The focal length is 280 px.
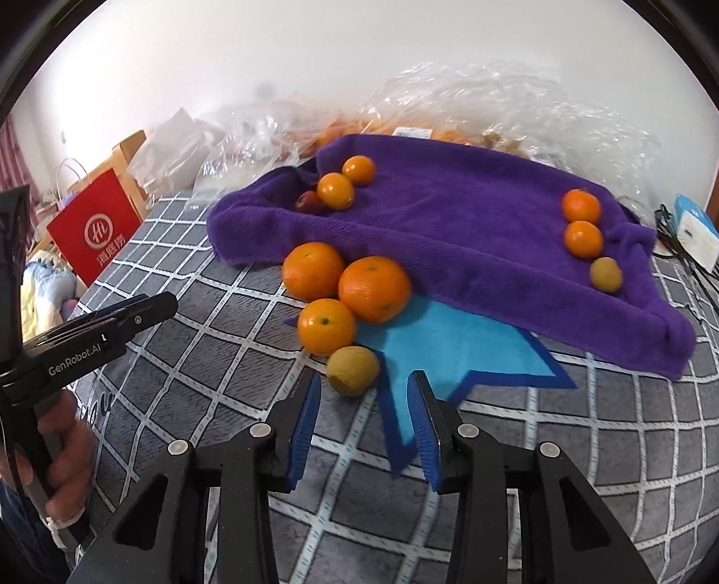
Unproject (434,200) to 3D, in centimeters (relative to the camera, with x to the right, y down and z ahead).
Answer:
(6.8, -8.4, 24.1)

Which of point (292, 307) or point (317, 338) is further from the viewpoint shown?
point (292, 307)

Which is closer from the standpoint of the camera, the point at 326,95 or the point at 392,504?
the point at 392,504

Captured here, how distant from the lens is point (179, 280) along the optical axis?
8.36 inches

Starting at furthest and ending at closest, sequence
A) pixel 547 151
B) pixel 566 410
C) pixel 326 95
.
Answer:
pixel 326 95 > pixel 547 151 > pixel 566 410

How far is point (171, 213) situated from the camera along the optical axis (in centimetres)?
30.2

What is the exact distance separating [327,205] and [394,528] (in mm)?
235

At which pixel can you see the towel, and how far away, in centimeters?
(472, 224), 21.4 centimeters

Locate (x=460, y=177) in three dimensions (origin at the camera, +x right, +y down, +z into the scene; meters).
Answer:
(0.111, -0.127, 0.276)

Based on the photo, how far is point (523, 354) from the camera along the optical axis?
0.135 m

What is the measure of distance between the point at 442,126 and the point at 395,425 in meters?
0.366

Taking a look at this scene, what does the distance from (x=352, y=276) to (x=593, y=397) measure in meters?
0.158

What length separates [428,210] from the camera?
0.754ft

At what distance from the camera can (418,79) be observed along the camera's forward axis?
0.304 meters

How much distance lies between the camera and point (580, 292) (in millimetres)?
115

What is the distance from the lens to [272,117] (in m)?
0.335

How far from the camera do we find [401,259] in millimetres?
161

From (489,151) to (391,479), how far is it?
1.034 ft
